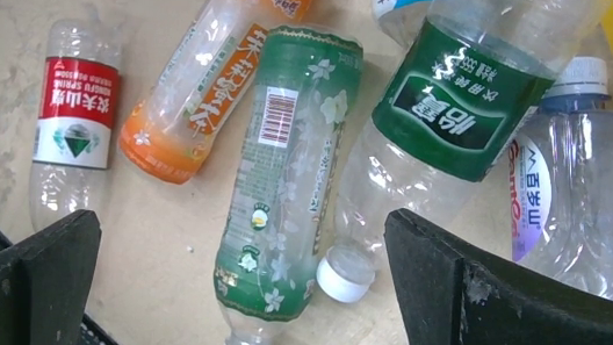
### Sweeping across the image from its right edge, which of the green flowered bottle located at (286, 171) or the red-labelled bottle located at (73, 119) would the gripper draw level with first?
The green flowered bottle

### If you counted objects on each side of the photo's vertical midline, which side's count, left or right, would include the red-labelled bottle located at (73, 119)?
Left

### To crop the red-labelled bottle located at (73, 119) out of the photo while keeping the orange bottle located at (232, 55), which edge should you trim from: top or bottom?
Bottom

